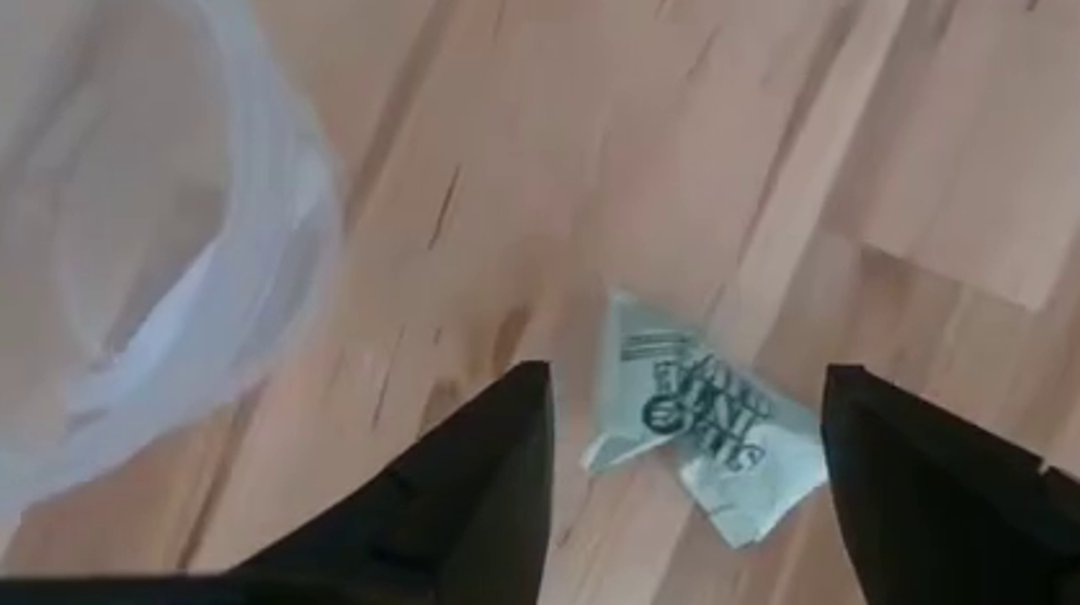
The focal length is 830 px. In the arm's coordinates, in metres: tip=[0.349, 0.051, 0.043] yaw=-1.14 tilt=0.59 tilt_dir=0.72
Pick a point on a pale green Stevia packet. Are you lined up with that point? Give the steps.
Pale green Stevia packet: at (676, 400)
Where the gripper would land: (724, 405)
Error right in the picture ≈ -0.009 m
Error up in the picture ≈ 0.001 m
Picture right, in the arm's axes = (cos(yaw), sin(yaw)) = (cos(-1.14), sin(-1.14)) = (0.418, -0.909)
Picture up, in the arm's axes = (-sin(yaw), cos(yaw)) = (0.909, 0.418)
Move = error right × picture right + error up × picture up = -0.009 × (0.418, -0.909) + 0.001 × (0.909, 0.418) = (-0.003, 0.009) m
Goal = tip + move = (0.349, 0.051) + (-0.003, 0.009) = (0.346, 0.060) m
Length of the move = √((-0.003)² + 0.009²) = 0.009 m
Lined up (within 0.02 m)? 0.009 < 0.02, so yes
